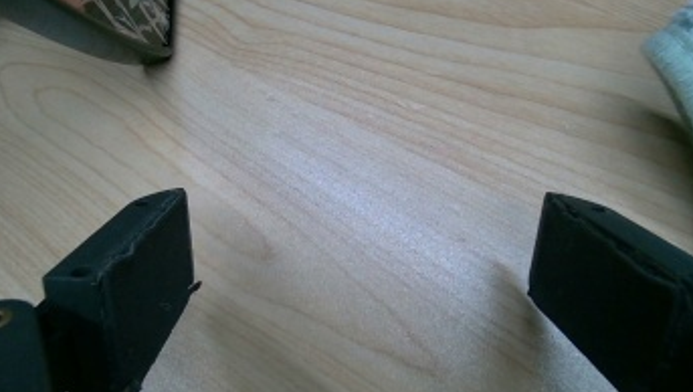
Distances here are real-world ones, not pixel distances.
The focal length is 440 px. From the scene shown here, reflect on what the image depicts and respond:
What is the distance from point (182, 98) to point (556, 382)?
0.130m

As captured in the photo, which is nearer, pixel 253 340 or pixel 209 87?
pixel 253 340

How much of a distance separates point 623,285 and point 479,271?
0.135 feet

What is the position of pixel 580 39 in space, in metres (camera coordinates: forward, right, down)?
(0.148, 0.077, -0.051)

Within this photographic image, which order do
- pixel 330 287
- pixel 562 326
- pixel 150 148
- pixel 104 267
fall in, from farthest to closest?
pixel 150 148 > pixel 330 287 > pixel 562 326 > pixel 104 267

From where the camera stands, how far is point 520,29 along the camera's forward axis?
0.495 ft

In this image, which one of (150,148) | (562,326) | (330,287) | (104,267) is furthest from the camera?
(150,148)

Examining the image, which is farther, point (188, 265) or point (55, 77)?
point (55, 77)

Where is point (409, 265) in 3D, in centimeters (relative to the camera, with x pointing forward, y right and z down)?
(11.0, 1.5, 1.7)

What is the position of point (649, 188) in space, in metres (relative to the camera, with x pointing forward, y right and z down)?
(0.120, 0.080, -0.002)

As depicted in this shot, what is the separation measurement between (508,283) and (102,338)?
0.287ft

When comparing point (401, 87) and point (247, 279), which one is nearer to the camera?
point (247, 279)

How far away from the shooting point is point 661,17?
152 mm

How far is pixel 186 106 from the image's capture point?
13.8 cm

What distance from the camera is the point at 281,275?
109 mm

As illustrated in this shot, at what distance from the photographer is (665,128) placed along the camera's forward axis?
0.424 feet

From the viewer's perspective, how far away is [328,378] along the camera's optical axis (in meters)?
0.097

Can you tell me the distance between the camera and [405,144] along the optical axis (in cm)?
12.8

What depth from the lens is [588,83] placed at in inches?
5.43

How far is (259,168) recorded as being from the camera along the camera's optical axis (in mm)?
126

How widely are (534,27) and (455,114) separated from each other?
0.048 m

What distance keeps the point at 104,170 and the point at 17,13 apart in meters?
0.046

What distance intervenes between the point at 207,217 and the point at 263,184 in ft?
0.058
